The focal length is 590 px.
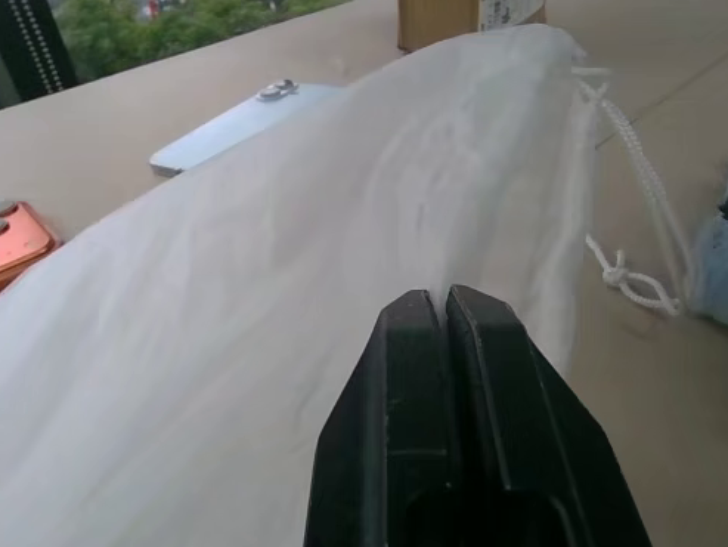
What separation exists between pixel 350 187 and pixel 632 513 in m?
0.11

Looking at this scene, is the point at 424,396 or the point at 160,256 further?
the point at 160,256

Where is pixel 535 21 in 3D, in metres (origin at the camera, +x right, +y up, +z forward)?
(0.145, 0.215, 0.496)

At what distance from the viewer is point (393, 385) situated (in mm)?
68

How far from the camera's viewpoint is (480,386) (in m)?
0.07

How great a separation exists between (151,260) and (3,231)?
0.14 metres

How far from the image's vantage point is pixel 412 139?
154mm

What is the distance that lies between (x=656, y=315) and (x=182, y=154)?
281mm

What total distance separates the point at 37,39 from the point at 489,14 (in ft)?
2.27

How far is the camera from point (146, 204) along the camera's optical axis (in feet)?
0.64

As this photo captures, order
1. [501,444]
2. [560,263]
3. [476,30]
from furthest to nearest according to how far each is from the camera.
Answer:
1. [476,30]
2. [560,263]
3. [501,444]

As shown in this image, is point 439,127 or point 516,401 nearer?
point 516,401

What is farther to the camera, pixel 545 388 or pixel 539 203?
pixel 539 203

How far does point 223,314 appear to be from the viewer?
148mm

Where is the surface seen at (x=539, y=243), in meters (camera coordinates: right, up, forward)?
(0.039, 0.007, 0.132)

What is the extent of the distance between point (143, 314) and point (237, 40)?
463 mm

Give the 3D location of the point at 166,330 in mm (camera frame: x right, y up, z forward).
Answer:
(-51, -15, 151)

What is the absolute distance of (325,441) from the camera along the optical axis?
69 millimetres

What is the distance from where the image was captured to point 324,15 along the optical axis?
0.60m

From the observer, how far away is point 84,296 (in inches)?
6.72

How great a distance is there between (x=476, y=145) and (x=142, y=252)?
0.334 ft

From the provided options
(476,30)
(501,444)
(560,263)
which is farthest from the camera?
(476,30)

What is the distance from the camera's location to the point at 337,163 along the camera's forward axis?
0.532ft
